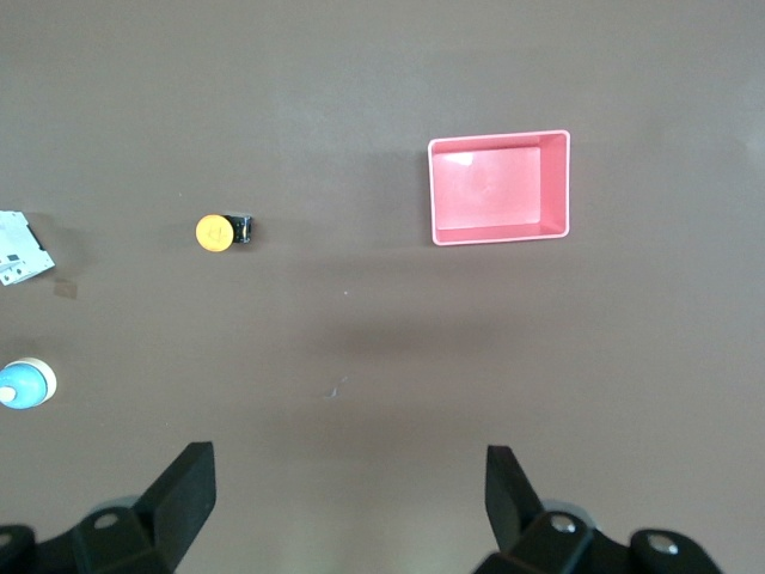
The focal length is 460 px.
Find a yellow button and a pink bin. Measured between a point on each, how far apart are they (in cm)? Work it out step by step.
Yellow button: at (213, 227), depth: about 48.1 cm
Pink bin: at (497, 185), depth: about 54.3 cm
Offset in the image plane: about 31.6 cm
Depth offset = 54.3 - 48.1 = 6.2 cm
Straight-line distance = sqrt(offset in the image plane^2 + depth offset^2) = sqrt(31.6^2 + 6.2^2) = 32.2 cm
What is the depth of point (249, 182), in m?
0.55
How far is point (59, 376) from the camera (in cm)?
60.4
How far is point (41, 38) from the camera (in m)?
0.52
